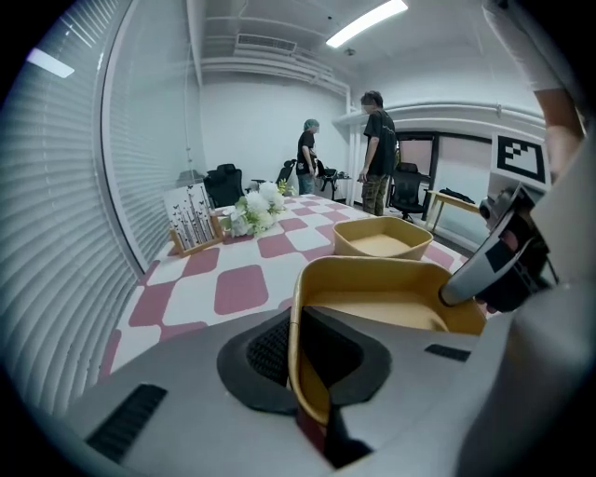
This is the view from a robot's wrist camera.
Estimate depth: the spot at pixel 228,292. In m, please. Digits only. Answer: 0.16
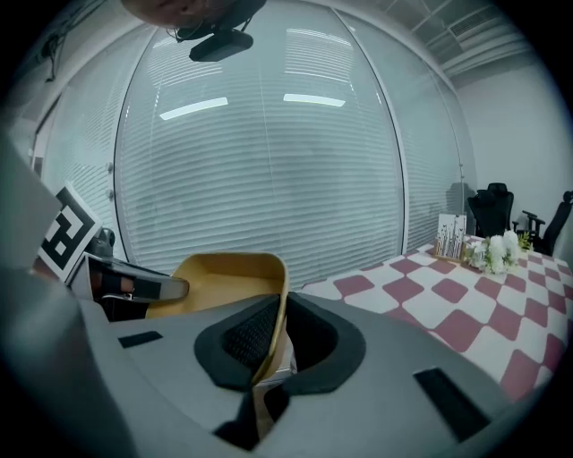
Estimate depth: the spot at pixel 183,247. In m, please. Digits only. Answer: 0.35
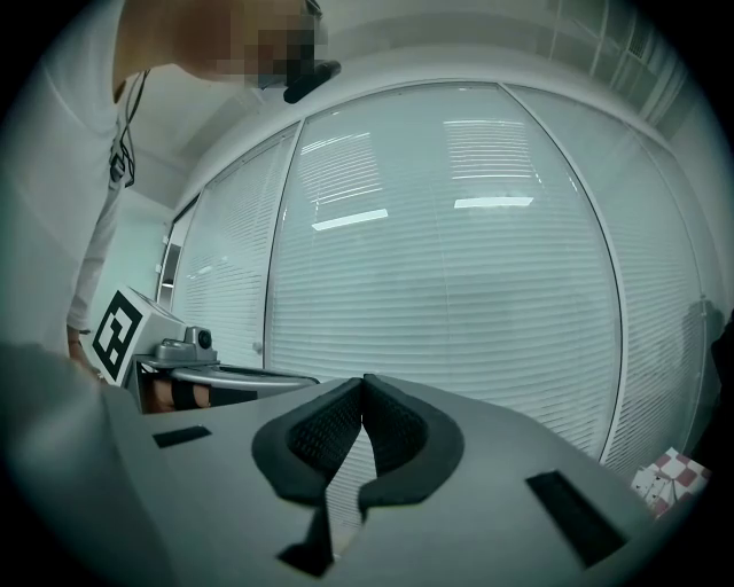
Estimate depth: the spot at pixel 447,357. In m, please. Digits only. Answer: 0.36
